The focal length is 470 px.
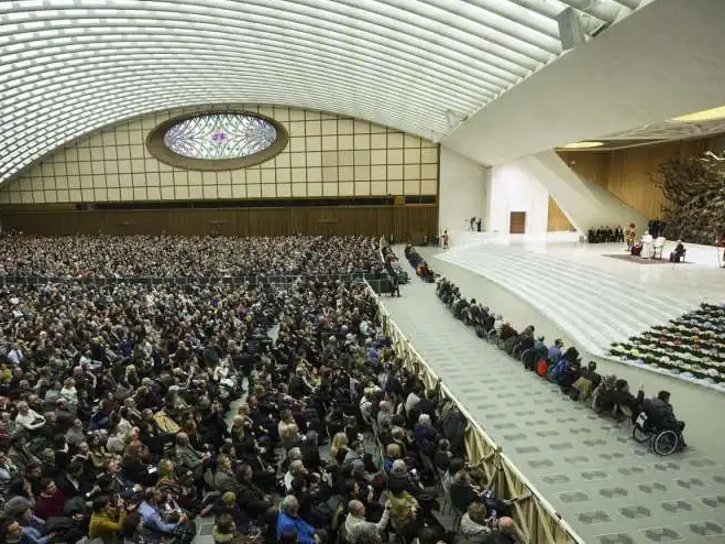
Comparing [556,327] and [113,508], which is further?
[556,327]

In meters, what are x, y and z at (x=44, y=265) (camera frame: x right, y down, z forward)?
(-14.26, -0.27, 20.42)

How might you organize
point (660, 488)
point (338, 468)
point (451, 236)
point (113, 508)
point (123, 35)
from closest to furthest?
point (113, 508)
point (338, 468)
point (660, 488)
point (123, 35)
point (451, 236)

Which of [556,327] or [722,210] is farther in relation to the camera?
[722,210]

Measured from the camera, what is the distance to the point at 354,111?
103ft

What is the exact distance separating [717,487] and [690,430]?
1529 mm

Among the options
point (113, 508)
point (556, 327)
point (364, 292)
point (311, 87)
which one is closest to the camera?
point (113, 508)

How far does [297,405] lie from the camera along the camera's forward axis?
21.7 feet

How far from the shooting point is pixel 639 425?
21.7ft

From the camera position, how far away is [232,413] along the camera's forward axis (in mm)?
7956

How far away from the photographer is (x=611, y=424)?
7379 mm

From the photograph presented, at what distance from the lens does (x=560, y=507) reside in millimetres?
5382

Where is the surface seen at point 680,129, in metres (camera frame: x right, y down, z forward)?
(14.27, -6.42, 22.14)

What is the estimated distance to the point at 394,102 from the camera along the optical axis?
2508cm

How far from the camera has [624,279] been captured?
15.2 metres

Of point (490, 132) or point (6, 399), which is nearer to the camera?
point (6, 399)

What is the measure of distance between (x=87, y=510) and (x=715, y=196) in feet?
86.7

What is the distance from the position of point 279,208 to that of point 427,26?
923 inches

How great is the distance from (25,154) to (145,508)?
40.3 meters

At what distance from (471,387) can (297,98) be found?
26.2 metres

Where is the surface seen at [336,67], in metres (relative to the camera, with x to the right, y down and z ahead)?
(-1.20, -9.05, 20.93)

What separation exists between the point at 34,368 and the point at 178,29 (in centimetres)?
1469

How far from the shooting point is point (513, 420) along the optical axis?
763cm
